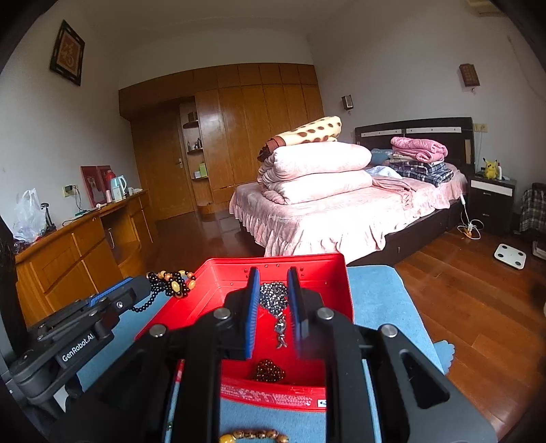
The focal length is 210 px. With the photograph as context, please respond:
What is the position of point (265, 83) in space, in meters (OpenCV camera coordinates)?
(-0.137, -2.421, 3.058)

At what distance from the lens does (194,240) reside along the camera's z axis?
7.573ft

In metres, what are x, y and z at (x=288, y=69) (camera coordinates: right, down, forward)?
(0.268, -2.841, 3.086)

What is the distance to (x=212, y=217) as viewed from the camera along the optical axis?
3.281 metres

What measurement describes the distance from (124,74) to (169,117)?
1.293 meters

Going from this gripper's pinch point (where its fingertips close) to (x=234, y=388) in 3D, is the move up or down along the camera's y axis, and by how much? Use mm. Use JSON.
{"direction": "down", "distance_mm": 119}

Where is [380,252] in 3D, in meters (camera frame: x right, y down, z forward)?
(0.590, 0.162, 1.043)

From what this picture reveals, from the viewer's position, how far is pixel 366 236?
38.00 inches

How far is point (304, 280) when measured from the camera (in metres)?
0.350

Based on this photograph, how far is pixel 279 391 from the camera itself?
13.4 centimetres

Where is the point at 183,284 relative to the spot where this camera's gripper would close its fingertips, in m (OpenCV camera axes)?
(-0.067, 0.008, 0.009)

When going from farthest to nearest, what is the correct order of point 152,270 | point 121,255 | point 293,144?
point 152,270, point 121,255, point 293,144

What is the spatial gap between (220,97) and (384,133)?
8.435 feet

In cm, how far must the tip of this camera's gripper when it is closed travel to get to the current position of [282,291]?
1.3

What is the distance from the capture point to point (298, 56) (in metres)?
3.057

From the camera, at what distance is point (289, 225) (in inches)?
37.38

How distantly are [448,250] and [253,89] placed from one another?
3514 millimetres

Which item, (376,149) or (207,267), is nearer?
(207,267)

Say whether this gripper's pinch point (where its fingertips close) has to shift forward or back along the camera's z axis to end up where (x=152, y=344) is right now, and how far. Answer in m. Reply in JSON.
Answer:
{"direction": "back", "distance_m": 0.076}

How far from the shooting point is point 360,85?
8.054 ft

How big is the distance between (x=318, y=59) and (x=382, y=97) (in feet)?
5.617

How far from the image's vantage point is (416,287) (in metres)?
0.936

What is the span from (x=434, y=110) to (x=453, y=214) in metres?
1.235

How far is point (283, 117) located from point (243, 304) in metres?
3.750

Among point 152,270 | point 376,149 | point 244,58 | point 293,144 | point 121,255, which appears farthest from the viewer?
point 244,58

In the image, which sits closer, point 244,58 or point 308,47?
point 244,58
